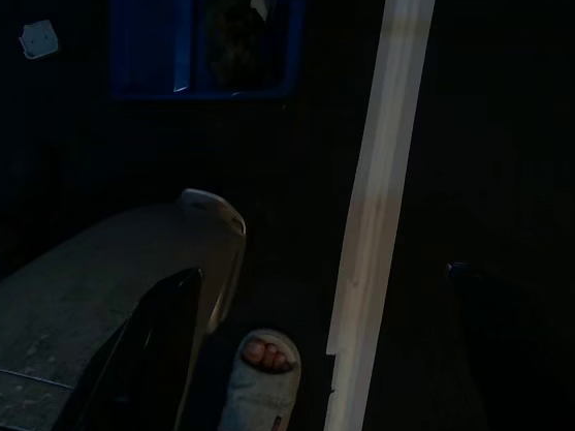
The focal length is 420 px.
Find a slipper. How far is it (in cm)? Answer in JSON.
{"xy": [260, 392], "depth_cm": 57.9}
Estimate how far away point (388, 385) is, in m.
0.612
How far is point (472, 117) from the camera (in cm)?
57.7
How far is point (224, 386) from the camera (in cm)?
59.1
